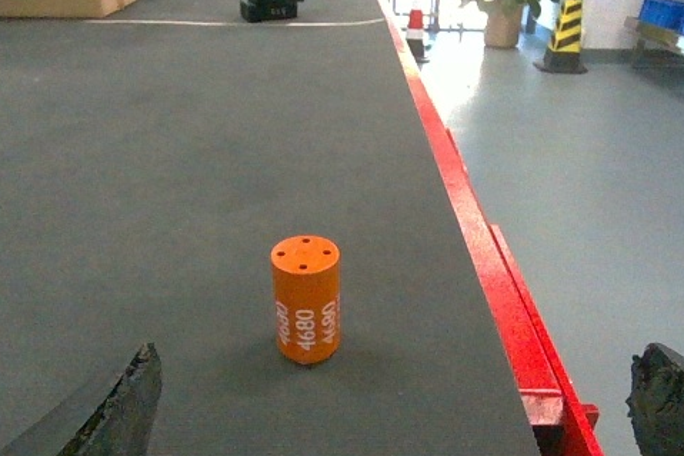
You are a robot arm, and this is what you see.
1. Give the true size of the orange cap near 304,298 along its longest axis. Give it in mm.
approx. 89 mm
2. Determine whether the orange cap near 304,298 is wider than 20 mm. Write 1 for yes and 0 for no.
1
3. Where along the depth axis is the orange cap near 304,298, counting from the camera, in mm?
approx. 361 mm
